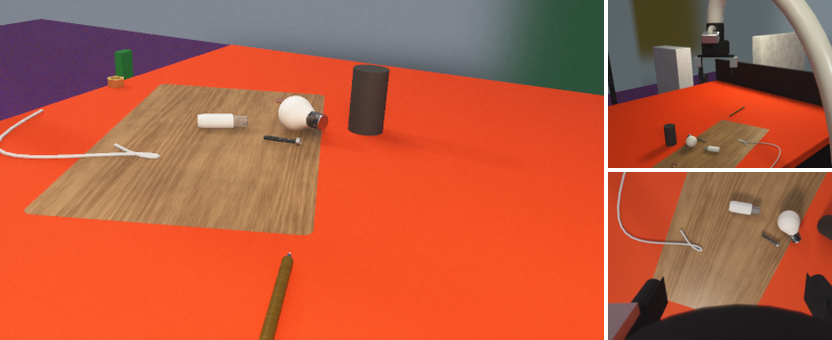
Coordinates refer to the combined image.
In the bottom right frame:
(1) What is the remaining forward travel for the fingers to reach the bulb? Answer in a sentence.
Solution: Depth-wise, along the approach, the bulb lies in front of the fingers by 8.3 inches.
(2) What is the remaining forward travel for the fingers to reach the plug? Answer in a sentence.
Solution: Depth-wise, along the approach, the plug lies in front of the fingers by 9.1 inches.
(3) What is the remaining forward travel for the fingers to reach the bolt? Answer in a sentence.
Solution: Depth-wise, along the approach, the bolt lies in front of the fingers by 9.5 inches.
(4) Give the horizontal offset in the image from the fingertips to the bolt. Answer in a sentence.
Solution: Centering the tool tip on the bolt calls for a sideways translation of 2.6 inches to the right.
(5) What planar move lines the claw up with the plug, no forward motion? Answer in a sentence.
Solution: Lining up the fingers on the plug means moving them 0.7 inches to the right and 0.1 inches up.
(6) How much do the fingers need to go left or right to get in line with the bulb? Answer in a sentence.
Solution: For the fingers to line up with the bulb, the hand should shift 3.6 inches to the right.
